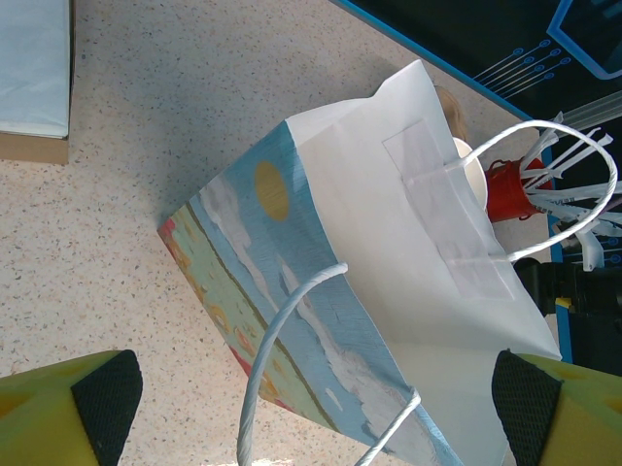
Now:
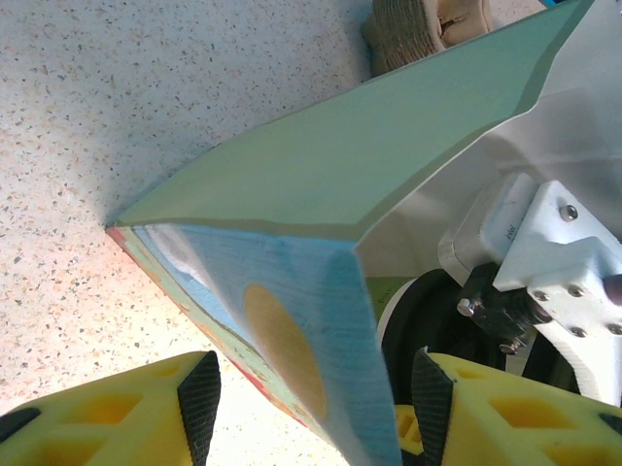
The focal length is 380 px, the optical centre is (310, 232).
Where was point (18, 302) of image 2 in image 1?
[133, 295]
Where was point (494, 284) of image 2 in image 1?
moved
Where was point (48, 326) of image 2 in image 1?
[147, 315]
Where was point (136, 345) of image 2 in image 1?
[201, 340]
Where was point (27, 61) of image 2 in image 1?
[161, 147]
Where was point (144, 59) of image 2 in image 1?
[227, 148]
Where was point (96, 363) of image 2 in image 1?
[173, 348]
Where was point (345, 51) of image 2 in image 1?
hidden
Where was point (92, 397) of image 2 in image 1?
on the gripper
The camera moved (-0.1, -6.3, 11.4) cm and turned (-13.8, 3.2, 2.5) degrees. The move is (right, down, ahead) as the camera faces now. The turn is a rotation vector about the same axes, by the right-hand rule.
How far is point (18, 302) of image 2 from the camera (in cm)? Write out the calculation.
Same point in image 1: (133, 295)
Lens distortion: small
Without the rotation = (133, 295) rotated by (13.8, -3.2, -2.5) degrees = (110, 212)
Shift in x = 110 - 18 = 92 px
Pixels from centre = 110 - 310 = -200 px
Depth = (focal length * move right - pixels from centre * move ahead) / shift = (380 * (-0.1) - (-200) * 11.4) / 92 = (-38 - (-2280)) / 92 = 2242 / 92 = 24.4 cm
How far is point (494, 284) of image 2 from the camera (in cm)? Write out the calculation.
Same point in image 1: it moved, so can't triangulate
Depth by eye ≈ 11.6 cm
